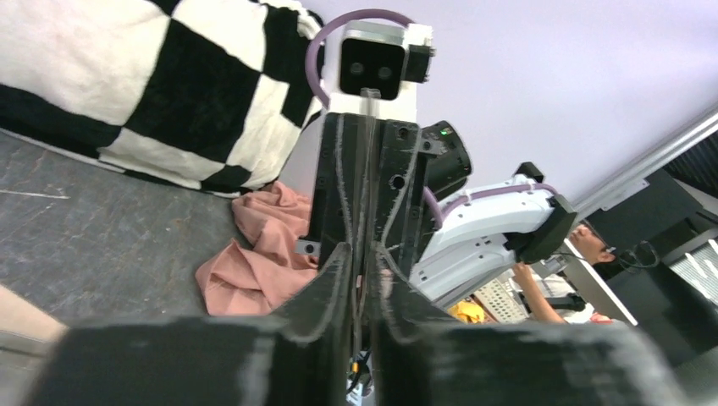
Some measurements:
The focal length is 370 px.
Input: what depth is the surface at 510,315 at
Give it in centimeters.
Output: About 112.9 cm.
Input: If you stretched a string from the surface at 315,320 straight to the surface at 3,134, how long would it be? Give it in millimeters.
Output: About 556 mm.
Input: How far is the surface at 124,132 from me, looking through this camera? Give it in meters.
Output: About 0.460 m.
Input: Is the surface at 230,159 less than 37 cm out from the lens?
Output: No.
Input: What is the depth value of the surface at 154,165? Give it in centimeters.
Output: About 53.3 cm.
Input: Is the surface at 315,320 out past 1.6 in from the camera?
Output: Yes.
